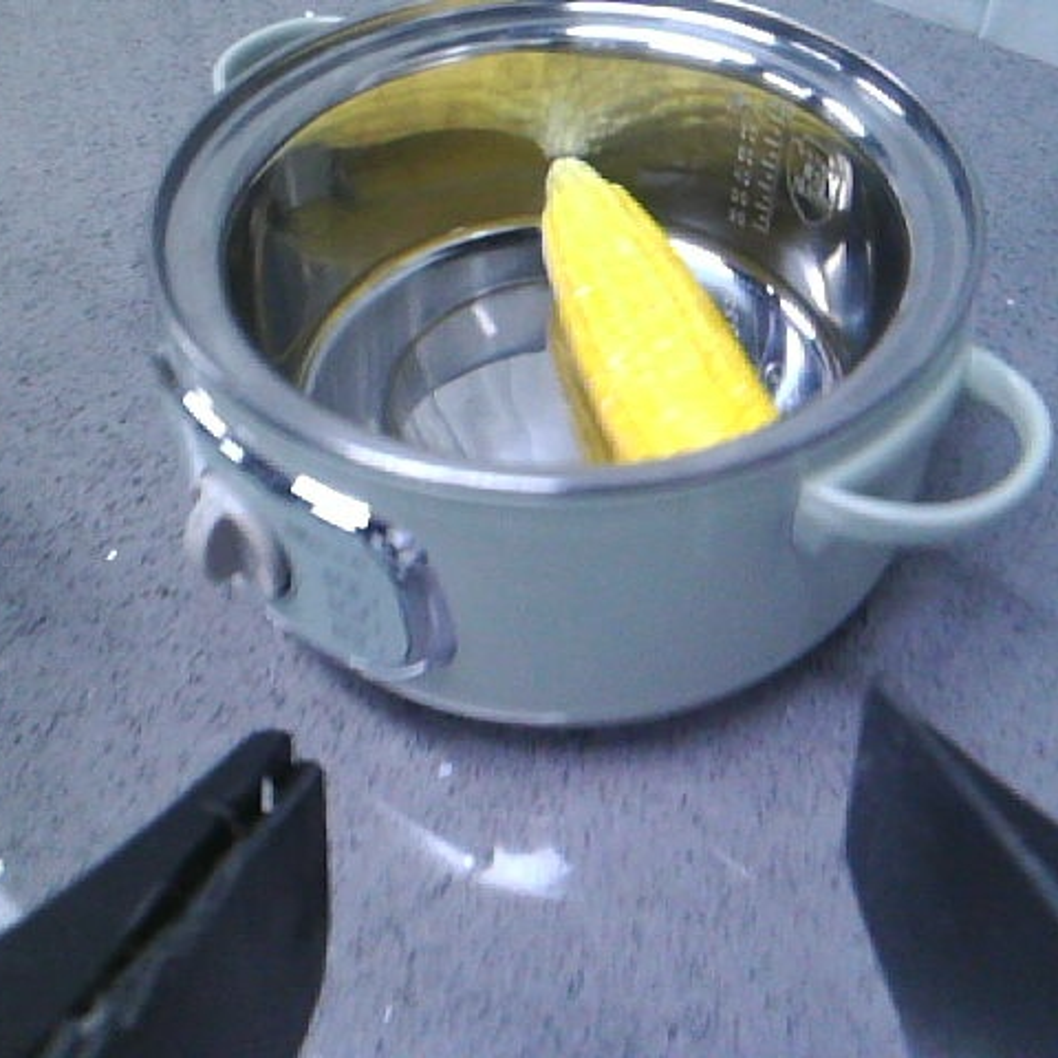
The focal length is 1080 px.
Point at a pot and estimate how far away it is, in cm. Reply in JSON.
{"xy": [393, 479], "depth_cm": 25.0}
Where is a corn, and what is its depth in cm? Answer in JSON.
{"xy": [662, 384], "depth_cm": 32.4}
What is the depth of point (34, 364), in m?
0.467
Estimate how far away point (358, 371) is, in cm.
40.0
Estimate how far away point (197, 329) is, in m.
0.284
